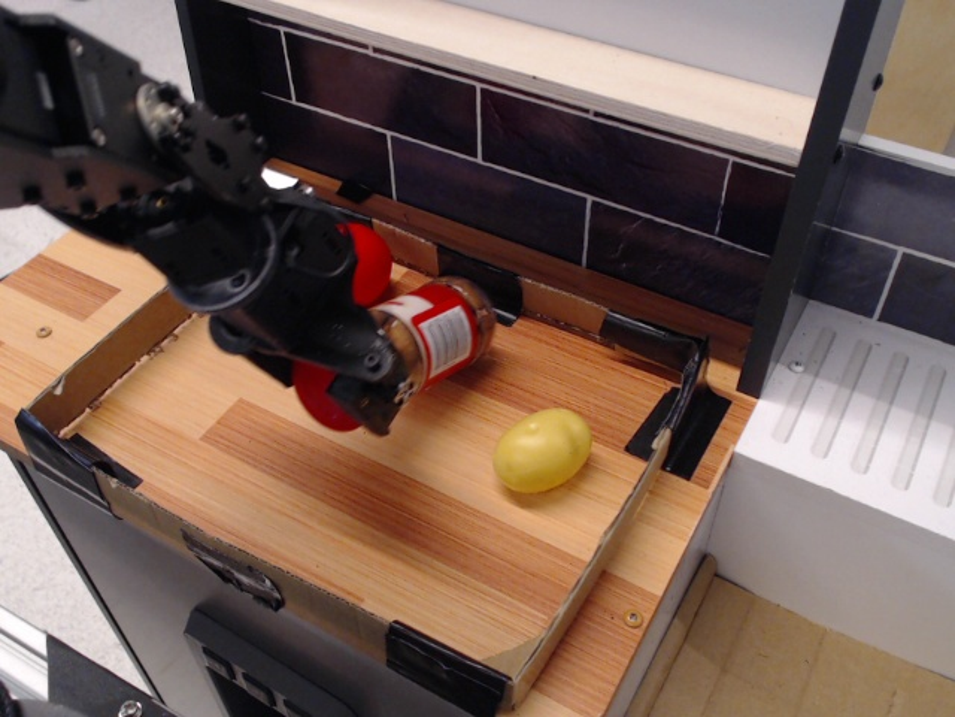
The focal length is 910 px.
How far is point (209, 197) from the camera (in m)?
0.255
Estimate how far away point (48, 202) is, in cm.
24.5
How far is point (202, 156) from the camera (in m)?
0.250
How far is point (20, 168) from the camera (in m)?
0.201
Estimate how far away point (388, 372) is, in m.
0.316
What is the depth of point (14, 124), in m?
0.195
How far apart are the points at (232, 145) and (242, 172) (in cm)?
0.8
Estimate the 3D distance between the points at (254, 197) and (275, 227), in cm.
2.0
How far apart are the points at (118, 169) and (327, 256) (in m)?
0.108
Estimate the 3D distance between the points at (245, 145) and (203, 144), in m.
0.030
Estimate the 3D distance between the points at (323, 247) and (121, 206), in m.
0.072
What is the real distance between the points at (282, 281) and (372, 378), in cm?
4.5
